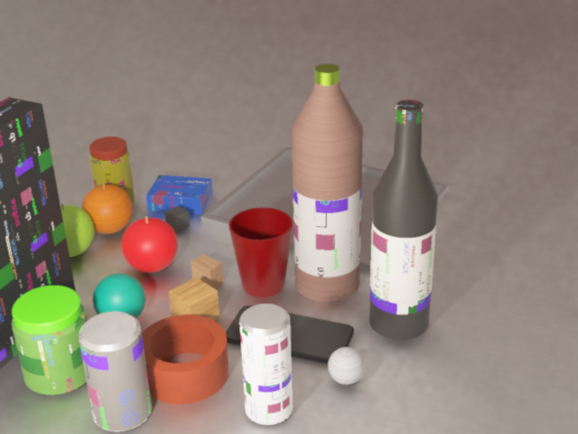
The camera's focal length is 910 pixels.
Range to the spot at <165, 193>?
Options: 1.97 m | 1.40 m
1.40 m
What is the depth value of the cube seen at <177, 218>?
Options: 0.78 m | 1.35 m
1.35 m
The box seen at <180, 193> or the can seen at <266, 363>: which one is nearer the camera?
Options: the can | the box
the can
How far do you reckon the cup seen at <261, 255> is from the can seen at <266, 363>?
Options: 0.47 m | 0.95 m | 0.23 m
0.23 m
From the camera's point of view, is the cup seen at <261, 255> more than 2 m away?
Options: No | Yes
No
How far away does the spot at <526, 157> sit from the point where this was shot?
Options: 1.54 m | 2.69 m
1.54 m
